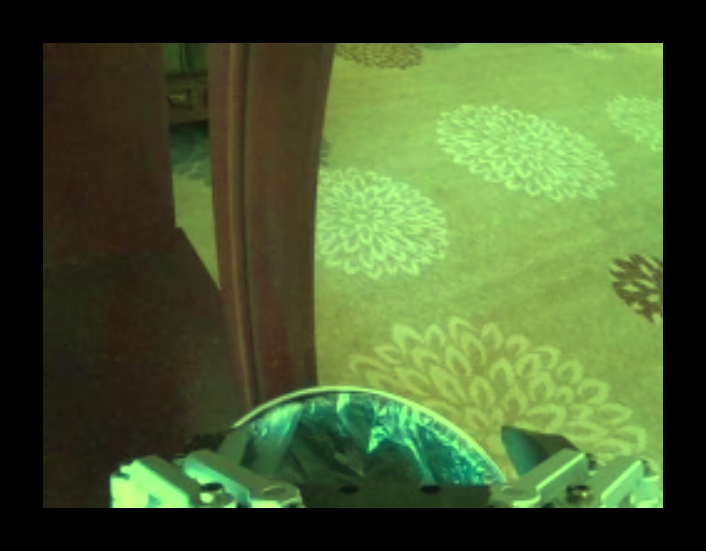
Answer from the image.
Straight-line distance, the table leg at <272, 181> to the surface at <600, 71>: 71.6 in.
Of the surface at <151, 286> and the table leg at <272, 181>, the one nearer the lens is the table leg at <272, 181>.
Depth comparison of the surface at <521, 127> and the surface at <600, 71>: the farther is the surface at <600, 71>.
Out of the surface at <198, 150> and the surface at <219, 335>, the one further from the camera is the surface at <198, 150>.
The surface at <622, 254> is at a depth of 41.7 in.
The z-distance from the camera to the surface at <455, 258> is 38.1 in.
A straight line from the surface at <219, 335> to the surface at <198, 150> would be 21.5 in long.
